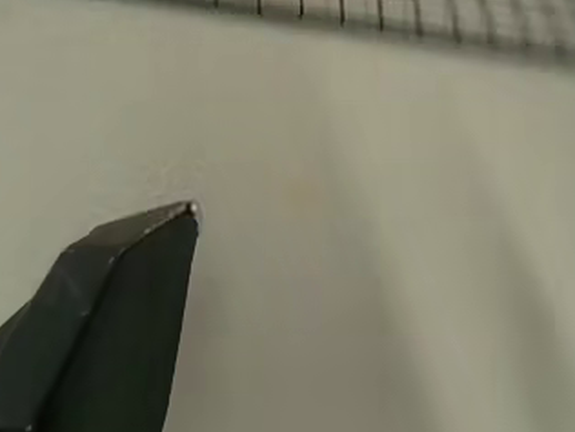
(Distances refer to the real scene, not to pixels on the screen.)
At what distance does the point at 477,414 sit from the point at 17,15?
15.4 cm

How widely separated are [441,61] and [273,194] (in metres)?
0.07

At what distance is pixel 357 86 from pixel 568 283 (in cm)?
7.9

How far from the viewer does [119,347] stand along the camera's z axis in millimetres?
77

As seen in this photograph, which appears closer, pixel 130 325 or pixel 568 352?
pixel 130 325

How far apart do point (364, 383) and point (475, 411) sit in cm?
2.5

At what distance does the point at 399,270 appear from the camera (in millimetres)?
169

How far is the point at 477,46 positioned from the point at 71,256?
0.560 ft

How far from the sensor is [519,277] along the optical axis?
17.2cm

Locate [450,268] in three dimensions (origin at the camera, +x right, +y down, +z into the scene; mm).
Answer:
(39, 13, 171)

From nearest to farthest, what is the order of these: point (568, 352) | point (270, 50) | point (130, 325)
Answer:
point (130, 325) → point (568, 352) → point (270, 50)

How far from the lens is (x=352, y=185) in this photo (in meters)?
0.18

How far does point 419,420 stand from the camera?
148 mm

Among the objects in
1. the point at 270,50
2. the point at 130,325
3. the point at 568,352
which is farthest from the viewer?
the point at 270,50

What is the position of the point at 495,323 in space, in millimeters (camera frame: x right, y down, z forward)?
(48, 25, 164)

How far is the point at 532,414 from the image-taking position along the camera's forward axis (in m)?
0.15

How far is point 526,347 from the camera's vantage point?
0.528 ft

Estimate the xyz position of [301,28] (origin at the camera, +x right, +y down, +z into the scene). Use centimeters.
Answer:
(0.4, -5.6, 21.3)

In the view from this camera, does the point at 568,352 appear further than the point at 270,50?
No

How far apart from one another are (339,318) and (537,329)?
0.05 meters

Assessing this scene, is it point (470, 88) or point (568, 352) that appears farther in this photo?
point (470, 88)

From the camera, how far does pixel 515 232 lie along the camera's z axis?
0.591 ft

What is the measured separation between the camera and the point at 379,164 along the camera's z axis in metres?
0.19
